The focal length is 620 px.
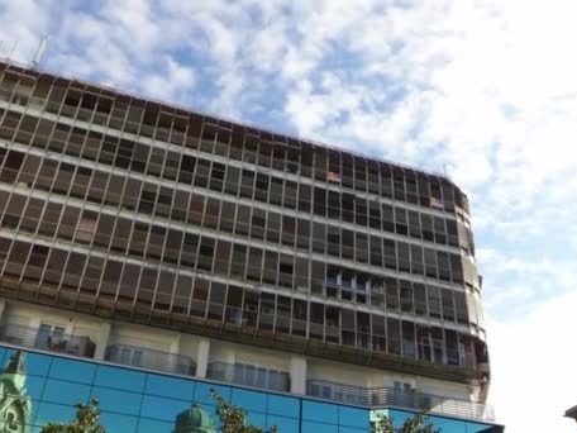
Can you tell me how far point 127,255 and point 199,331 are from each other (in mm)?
5799

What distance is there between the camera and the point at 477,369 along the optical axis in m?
36.4

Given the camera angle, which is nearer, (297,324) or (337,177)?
(297,324)

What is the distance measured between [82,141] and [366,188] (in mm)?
18703

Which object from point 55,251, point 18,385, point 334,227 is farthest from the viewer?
point 334,227

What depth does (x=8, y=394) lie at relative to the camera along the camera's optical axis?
27.1 meters

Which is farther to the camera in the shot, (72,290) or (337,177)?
(337,177)

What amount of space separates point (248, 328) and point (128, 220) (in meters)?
9.21

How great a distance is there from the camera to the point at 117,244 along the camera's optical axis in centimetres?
3409

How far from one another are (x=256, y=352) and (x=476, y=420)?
39.8ft

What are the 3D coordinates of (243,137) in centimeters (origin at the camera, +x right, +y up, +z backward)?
(-302, 530, -4144)

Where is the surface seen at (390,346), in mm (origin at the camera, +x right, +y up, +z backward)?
(5767, -7357, -35406)

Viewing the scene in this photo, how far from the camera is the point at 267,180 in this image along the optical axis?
40.3 meters

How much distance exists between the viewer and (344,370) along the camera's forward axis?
1397 inches

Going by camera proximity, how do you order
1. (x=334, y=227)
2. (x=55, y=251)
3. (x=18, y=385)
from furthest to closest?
(x=334, y=227) > (x=55, y=251) > (x=18, y=385)

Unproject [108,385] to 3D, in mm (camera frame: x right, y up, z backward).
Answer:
(-8454, -7924, -28710)

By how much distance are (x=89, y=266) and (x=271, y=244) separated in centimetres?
1069

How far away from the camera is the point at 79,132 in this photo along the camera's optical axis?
37729 mm

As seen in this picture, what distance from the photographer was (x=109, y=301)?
3219cm

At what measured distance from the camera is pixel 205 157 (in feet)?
130

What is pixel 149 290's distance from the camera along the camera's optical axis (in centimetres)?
3324

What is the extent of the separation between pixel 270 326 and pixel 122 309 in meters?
8.09
